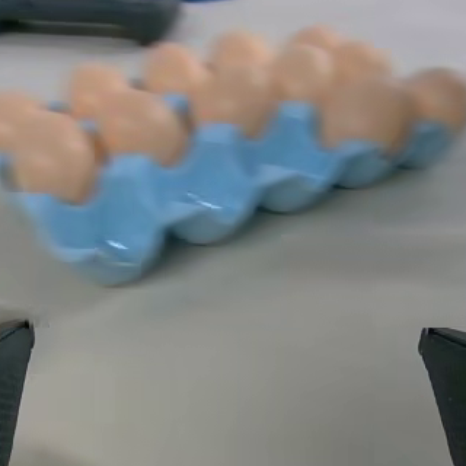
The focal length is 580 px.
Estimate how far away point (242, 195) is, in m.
0.254
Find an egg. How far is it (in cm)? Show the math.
Pixel: (370, 108)
Endpoints: (320, 109), (412, 118)
Size in the image = √((412 - 320)² + (118 - 109)²) = 92 px
Physical size ≈ 4.5 cm
Depth = focal length × physical size / size in the image = 580 × 4.5 / 92 = 28.4 cm
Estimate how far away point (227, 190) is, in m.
0.257
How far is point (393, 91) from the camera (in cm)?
28.3
